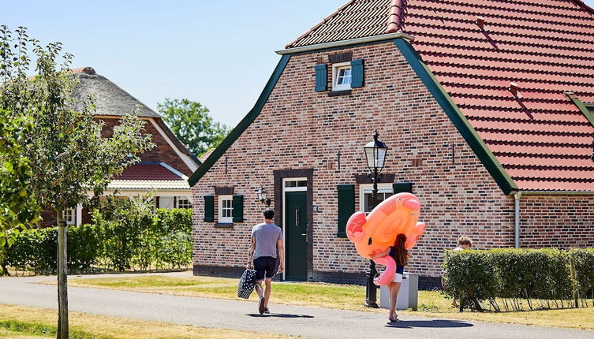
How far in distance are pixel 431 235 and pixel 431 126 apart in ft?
7.87

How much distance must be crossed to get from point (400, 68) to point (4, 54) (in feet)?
36.6

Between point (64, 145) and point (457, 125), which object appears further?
point (457, 125)

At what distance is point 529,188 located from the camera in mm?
21859

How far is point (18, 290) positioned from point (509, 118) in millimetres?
11599

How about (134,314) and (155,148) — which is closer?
(134,314)

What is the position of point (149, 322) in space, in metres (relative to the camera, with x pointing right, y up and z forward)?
(-2.30, -2.39, 16.44)

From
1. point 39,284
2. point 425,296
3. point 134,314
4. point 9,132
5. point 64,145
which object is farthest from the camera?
point 39,284

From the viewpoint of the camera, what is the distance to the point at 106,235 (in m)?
31.2

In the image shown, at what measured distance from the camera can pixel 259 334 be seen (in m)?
14.8

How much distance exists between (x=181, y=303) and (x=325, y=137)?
23.7 feet

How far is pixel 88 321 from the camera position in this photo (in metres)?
16.9

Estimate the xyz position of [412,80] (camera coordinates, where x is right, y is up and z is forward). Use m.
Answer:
(2.61, 2.00, 23.80)

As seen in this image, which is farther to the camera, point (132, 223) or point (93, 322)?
point (132, 223)

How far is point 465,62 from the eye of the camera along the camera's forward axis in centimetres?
2444

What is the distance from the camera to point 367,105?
2483cm

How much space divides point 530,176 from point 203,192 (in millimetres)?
10053

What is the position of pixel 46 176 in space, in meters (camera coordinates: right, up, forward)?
(-3.52, -0.09, 14.86)

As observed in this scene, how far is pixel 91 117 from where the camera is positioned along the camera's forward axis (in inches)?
611

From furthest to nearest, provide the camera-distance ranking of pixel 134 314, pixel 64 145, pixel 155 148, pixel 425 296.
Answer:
pixel 155 148 → pixel 425 296 → pixel 134 314 → pixel 64 145

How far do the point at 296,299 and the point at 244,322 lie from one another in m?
4.16

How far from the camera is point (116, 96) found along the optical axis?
54062 mm

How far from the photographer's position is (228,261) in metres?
28.2
